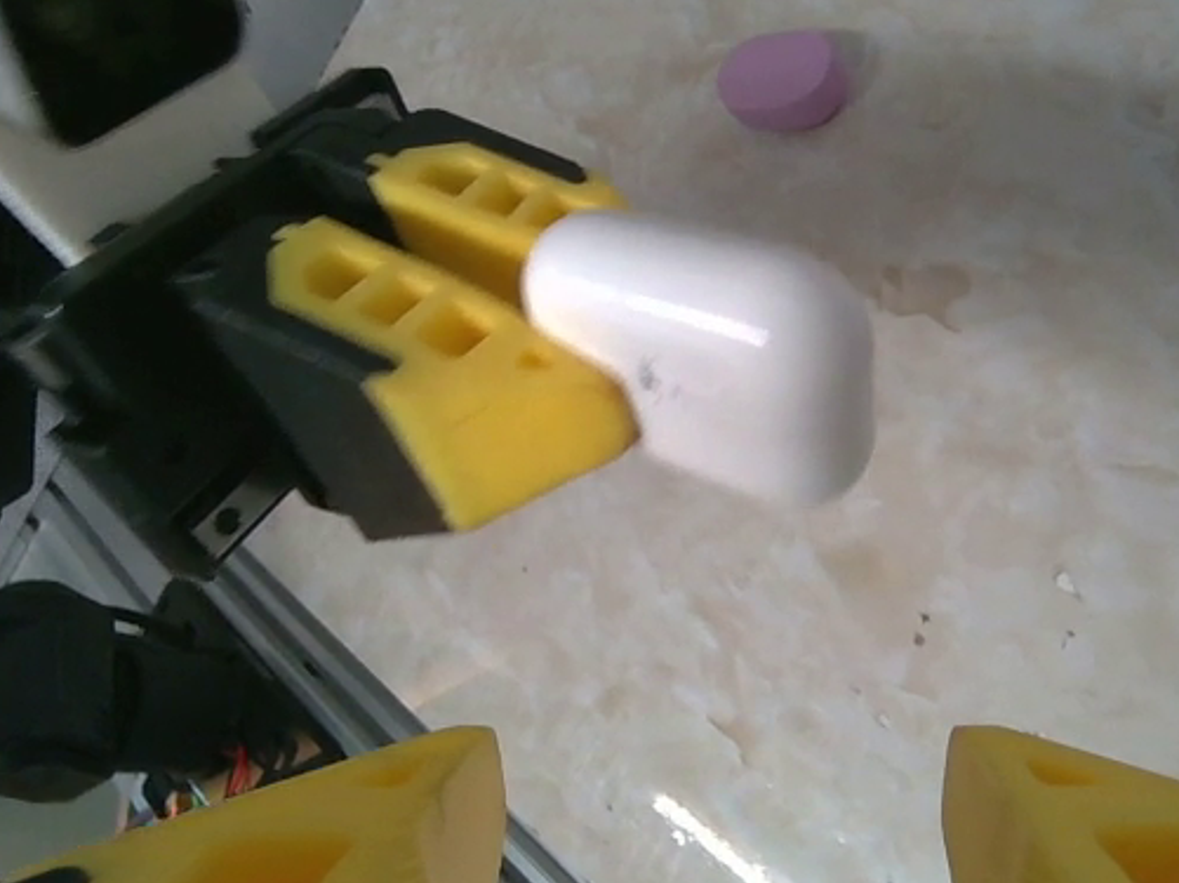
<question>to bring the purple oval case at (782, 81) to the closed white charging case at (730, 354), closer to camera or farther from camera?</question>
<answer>Closer.</answer>
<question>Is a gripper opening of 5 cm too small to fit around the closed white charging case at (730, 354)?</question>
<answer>No.</answer>
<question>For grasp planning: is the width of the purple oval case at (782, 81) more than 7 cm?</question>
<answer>No.</answer>
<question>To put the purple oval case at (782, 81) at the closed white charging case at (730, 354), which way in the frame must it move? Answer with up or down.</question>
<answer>Down.</answer>
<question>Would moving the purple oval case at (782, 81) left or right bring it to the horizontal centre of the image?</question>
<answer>Left.</answer>
